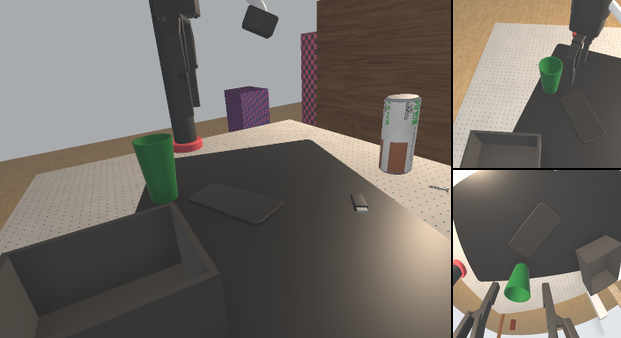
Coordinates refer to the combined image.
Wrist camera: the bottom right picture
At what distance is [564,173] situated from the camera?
0.173 m

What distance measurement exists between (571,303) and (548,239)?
2.234 metres

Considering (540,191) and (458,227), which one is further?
(458,227)

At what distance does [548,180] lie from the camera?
0.184 m

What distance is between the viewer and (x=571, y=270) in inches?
12.44

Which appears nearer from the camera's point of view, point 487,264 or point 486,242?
point 486,242

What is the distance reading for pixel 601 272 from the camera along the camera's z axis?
0.321 metres

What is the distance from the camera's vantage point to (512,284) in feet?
0.643

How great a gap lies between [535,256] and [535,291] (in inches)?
6.80

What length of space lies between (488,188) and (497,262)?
0.244 metres

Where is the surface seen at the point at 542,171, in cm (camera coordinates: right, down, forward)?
(1.6, -22.3, 17.1)

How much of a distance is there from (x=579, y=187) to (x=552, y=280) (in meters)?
0.333

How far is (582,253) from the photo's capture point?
0.247m

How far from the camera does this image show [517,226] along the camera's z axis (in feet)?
0.796

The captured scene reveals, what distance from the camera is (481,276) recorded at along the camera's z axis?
0.322 m

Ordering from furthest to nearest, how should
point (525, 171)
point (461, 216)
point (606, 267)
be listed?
point (606, 267)
point (461, 216)
point (525, 171)

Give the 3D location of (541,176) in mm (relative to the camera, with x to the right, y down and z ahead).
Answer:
(13, -207, 179)

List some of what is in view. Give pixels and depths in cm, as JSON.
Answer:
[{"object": "phone", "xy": [534, 230], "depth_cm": 24.1}, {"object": "cup", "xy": [518, 281], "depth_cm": 20.7}, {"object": "bin", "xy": [602, 267], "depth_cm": 31.6}]
